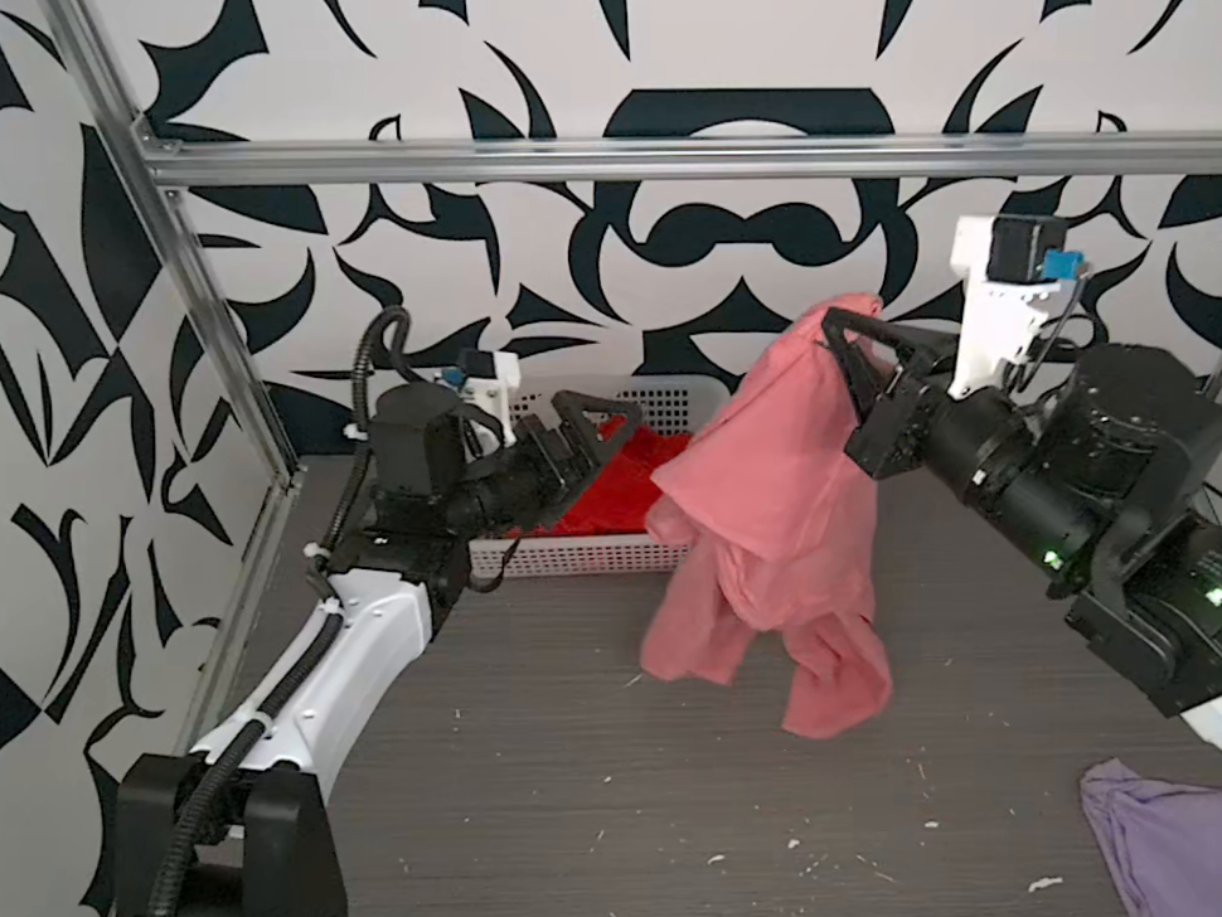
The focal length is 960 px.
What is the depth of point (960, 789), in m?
0.951
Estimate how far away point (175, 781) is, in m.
0.479
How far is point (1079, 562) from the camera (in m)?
0.475
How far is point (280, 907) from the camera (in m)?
0.454
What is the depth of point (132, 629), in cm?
96.3
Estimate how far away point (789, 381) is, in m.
0.603
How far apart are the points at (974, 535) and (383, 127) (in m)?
0.812
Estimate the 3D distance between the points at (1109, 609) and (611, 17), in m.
0.719
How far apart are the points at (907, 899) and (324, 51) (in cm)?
95.1
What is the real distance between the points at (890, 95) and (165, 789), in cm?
84.9
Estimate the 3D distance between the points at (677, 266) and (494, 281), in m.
0.210
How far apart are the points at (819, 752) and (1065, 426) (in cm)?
59.8
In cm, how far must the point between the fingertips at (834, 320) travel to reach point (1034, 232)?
14.0
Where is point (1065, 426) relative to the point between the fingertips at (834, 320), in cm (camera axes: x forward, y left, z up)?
-13.8, -8.5, -8.2
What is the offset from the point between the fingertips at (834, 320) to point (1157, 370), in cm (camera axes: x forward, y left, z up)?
-15.5, -11.8, -6.0
